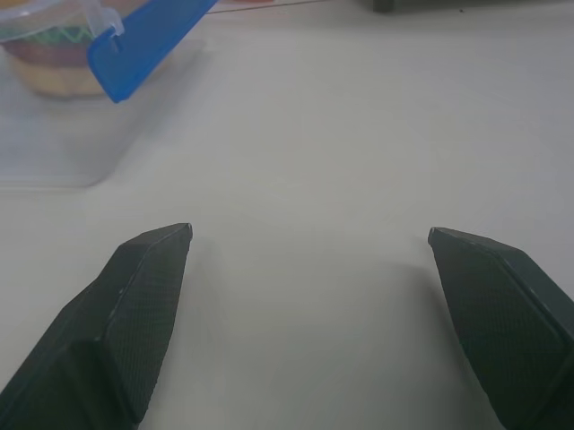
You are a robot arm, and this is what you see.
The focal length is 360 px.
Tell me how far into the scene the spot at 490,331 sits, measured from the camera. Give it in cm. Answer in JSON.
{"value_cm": 7.0}
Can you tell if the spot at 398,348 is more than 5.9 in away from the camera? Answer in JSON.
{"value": false}
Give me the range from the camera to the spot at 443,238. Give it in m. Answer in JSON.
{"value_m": 0.090}
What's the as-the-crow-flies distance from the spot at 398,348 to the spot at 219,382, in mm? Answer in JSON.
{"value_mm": 46}
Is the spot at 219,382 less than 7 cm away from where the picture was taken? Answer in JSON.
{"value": false}
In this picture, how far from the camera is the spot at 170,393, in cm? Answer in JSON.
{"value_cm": 8.4}
